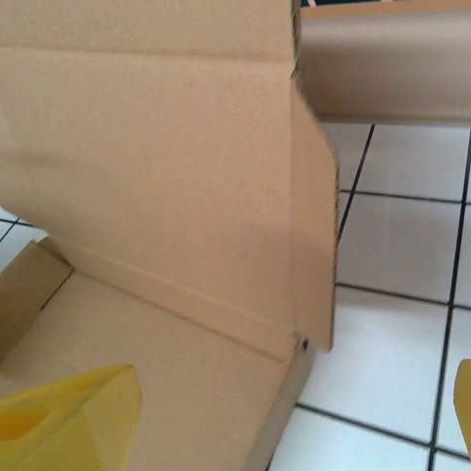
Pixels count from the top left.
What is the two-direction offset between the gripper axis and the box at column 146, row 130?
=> Move 7.7 cm left and 3.3 cm up.
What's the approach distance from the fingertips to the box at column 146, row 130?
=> The box at column 146, row 130 is 14.0 cm ahead.
